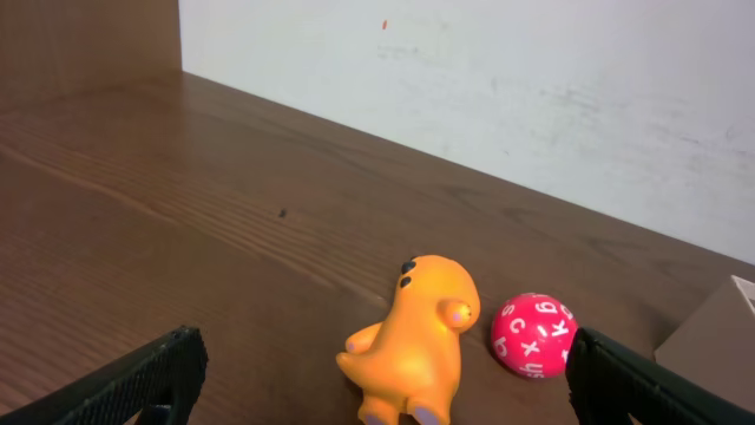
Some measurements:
Is the orange toy located on the left relative to the gripper in this image? Return a boolean.
Answer:
False
Left or right of the claw is the ball?
Answer:
Right.
What's the distance from my viewpoint to the orange toy? Use metres. A rough figure will do.
Answer:
Approx. 0.22 m.
If the gripper moves 0.09 m in the direction it points, is it still short of the ball, or not? Return a boolean.
Answer:
True
